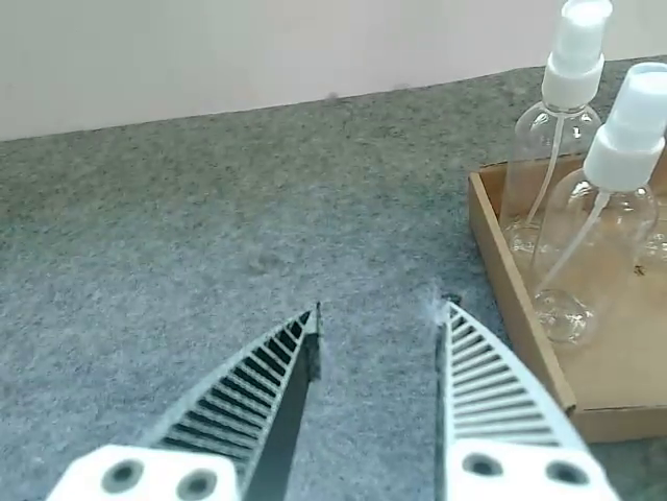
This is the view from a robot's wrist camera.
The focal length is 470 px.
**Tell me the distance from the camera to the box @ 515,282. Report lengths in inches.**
9.0

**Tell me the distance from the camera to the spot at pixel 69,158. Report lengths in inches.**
17.7

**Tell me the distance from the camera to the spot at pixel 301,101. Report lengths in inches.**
17.9

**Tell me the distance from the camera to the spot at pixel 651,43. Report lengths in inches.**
16.2

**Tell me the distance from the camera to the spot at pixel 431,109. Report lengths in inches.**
16.3

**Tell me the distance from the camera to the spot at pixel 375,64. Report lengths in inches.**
16.9

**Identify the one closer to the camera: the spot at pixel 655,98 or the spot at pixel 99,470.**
spot at pixel 99,470

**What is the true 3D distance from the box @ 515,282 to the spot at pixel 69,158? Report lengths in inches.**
16.4

